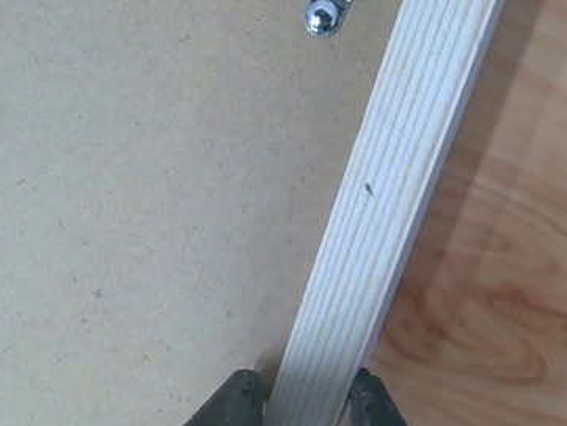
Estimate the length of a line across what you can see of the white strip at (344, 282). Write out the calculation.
True span ≈ 1.8 cm
Edges: (313, 271), (388, 299)
Span in pixels = sqrt((388 - 313)^2 + (299 - 271)^2) = 80 px
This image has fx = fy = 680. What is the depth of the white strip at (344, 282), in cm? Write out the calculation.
Depth = focal length * true span / span in pixels = 680 * 1.8 / 80 = 15.3 cm
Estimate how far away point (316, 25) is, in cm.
13.7
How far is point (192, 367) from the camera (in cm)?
16.5
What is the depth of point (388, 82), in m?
0.135
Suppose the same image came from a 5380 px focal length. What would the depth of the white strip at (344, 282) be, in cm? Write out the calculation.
Depth = focal length * true span / span in pixels = 5380 * 1.8 / 80 = 121.0 cm
